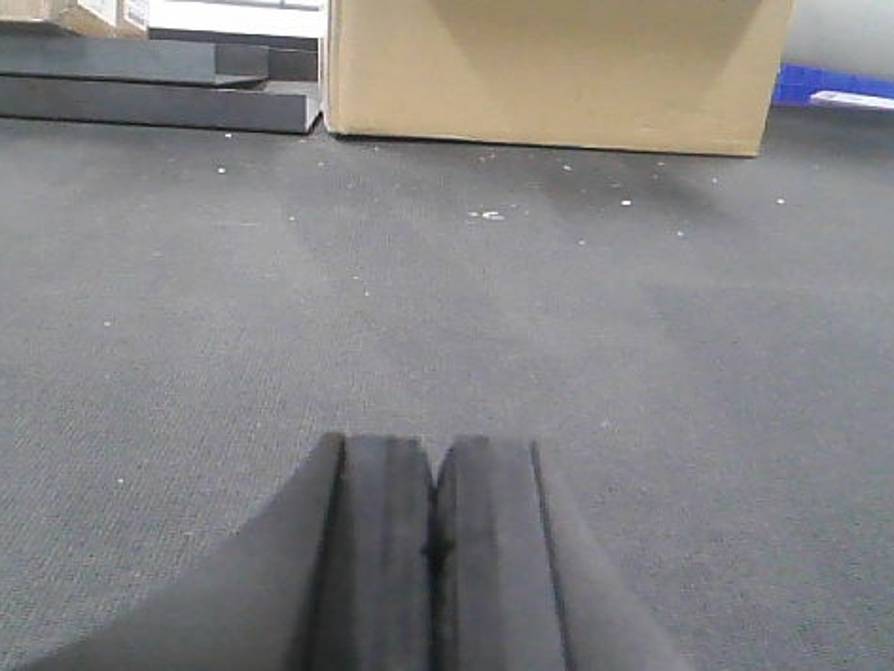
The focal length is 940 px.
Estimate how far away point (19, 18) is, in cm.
85.2
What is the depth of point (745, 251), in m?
0.68
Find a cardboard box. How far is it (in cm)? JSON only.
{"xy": [561, 16], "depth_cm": 89.3}
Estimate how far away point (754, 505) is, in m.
0.38
